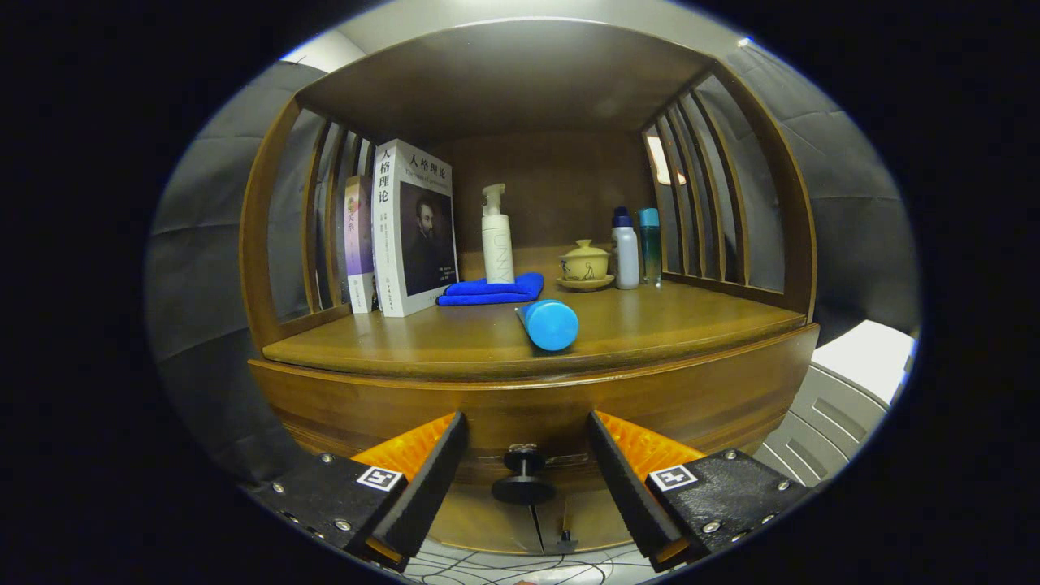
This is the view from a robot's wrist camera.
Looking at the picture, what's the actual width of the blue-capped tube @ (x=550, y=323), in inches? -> Roughly 1.2 inches.
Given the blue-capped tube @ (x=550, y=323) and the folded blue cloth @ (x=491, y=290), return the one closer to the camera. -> The blue-capped tube is closer to the camera.
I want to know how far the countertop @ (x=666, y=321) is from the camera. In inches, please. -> I'd say 7.9 inches.
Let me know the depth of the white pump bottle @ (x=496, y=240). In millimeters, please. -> 382 millimeters from the camera.
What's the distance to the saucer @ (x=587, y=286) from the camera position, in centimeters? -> About 37.1 centimeters from the camera.
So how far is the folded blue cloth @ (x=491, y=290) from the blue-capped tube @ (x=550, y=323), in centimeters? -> My estimate is 20.2 centimeters.
